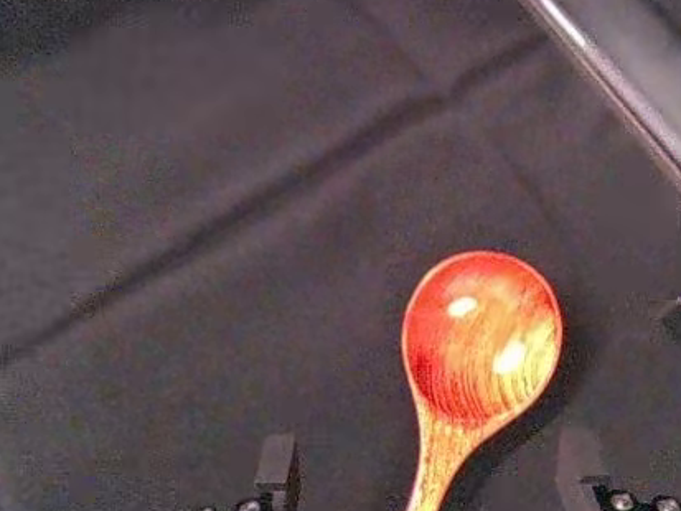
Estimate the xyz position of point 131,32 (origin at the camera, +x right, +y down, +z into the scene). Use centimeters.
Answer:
(-11.4, -12.2, 35.3)

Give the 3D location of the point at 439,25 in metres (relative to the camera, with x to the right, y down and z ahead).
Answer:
(0.051, -0.120, 0.328)

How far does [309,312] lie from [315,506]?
3.14 inches

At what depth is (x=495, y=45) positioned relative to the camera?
1.050 ft

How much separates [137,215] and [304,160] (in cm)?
8.5

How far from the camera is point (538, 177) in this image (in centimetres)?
29.3

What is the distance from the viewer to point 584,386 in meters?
0.266

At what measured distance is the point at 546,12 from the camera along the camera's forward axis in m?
0.308

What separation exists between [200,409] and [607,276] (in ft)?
0.606

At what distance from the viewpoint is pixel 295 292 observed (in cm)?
29.6

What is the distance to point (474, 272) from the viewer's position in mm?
259

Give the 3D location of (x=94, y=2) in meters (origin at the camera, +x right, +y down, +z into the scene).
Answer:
(-0.137, -0.142, 0.363)

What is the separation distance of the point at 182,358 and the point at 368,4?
20.3 cm

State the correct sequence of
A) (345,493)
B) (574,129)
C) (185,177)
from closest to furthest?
(345,493), (574,129), (185,177)

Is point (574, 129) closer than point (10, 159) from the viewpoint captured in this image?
Yes

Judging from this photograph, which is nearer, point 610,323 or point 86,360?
point 610,323

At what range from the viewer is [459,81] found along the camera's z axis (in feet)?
1.038

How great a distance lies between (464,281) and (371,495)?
0.309ft

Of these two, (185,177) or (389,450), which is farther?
(185,177)

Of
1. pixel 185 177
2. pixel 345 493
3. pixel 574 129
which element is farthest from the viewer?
pixel 185 177

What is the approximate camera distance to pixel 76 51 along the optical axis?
0.355 metres

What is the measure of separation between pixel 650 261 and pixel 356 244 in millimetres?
129

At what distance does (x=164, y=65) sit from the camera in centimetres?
34.4
